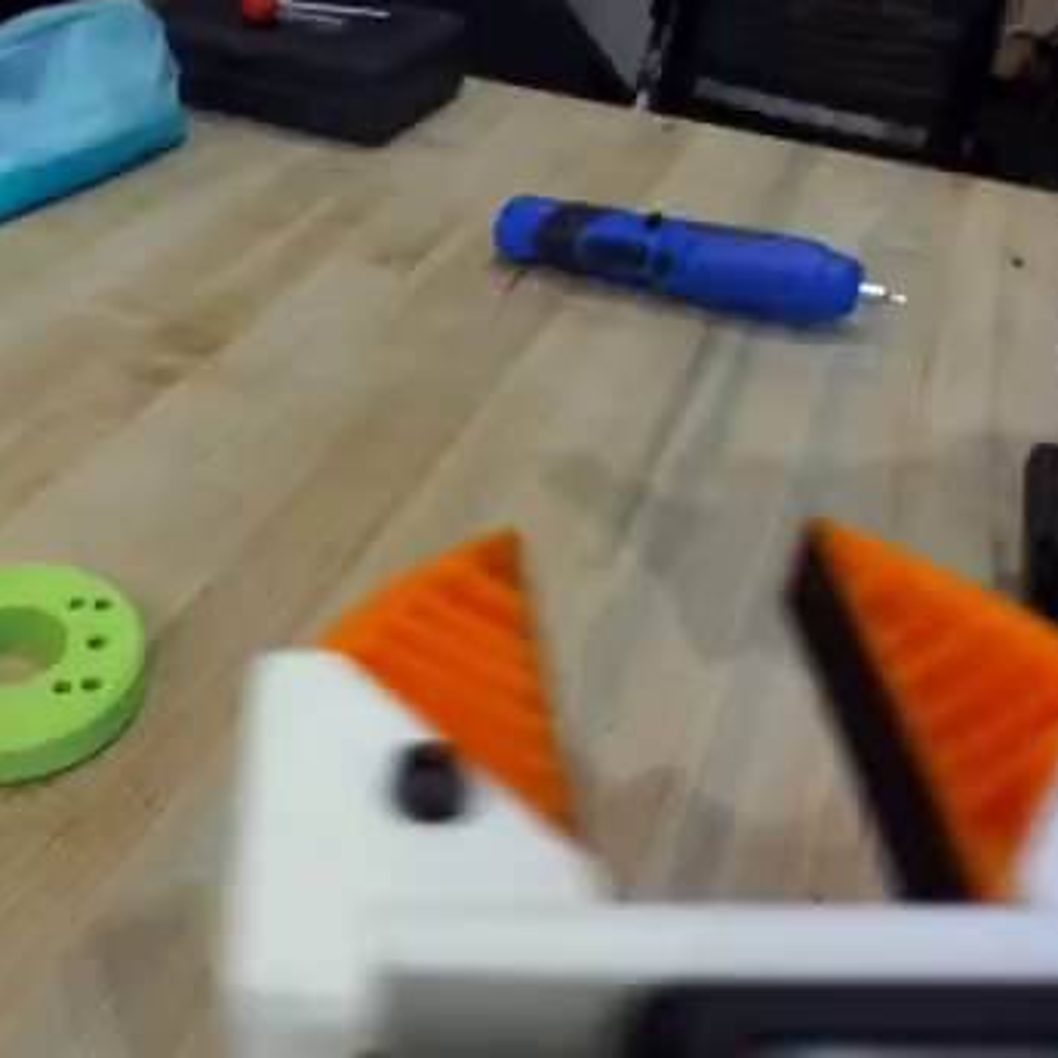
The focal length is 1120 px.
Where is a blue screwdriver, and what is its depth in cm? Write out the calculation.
Position in the image: (675, 259)
Opposite edges: (492, 231), (898, 299)
Span in pixels = sqrt((898 - 492)^2 + (299 - 231)^2) = 412 px
Real span ≈ 23.6 cm
Distance = focal length * real span / span in pixels = 1120 * 23.6 / 412 = 64.2 cm
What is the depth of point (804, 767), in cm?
37.4
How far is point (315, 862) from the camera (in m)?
0.101
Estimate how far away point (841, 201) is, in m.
0.782
